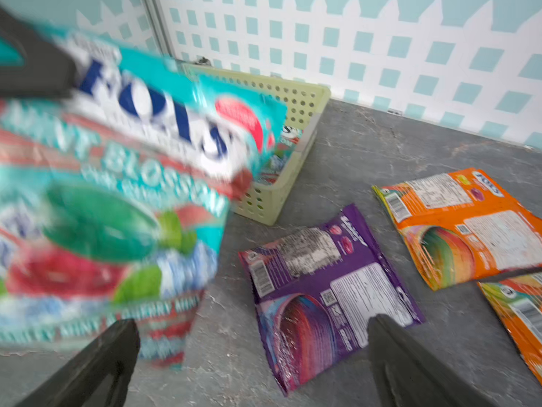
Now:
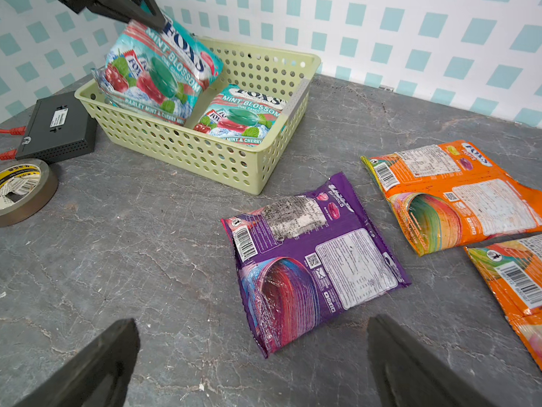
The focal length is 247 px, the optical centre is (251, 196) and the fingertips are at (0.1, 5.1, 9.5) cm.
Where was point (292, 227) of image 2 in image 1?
[307, 262]
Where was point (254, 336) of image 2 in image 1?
[274, 373]
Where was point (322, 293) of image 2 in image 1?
[338, 331]
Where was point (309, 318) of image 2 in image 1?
[326, 356]
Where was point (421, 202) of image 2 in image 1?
[433, 235]
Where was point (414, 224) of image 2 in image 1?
[427, 258]
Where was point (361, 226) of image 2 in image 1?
[374, 260]
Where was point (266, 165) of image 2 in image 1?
[280, 197]
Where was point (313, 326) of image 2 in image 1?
[331, 364]
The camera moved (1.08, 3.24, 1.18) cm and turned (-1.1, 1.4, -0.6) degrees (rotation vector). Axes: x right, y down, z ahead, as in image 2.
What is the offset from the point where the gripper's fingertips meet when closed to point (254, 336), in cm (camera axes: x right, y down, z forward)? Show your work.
In image 1: (274, 373)
Lens distortion: small, but non-square pixels can throw off triangulation
Depth ≈ 21.3 cm
Right of the camera ≈ 0.3 cm
Down from the camera ≈ 11.2 cm
Offset = (right, down, depth) - fingertips = (0.3, 11.2, 21.3) - (0.1, 5.1, 9.5) = (0.2, 6.1, 11.8) cm
Is that point where the fingertips would close? no
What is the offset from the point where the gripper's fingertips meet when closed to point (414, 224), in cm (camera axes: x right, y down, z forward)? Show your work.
In image 1: (427, 258)
Lens distortion: small, but non-square pixels can throw off triangulation
Depth ≈ 26.8 cm
Right of the camera ≈ 17.8 cm
Down from the camera ≈ 2.8 cm
Offset = (right, down, depth) - fingertips = (17.8, 2.8, 26.8) - (0.1, 5.1, 9.5) = (17.7, -2.3, 17.3) cm
Is that point where the fingertips would close? no
